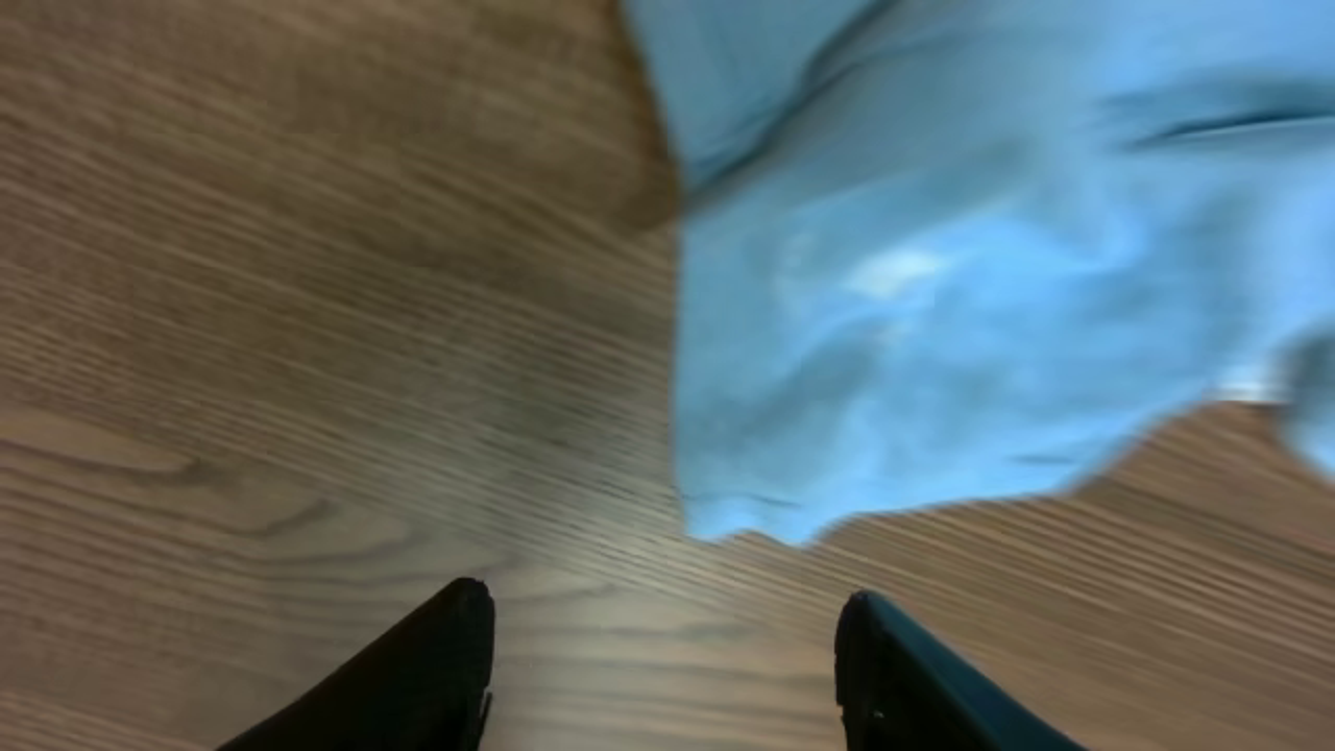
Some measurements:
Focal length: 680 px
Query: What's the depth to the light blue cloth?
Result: 17.9 cm.
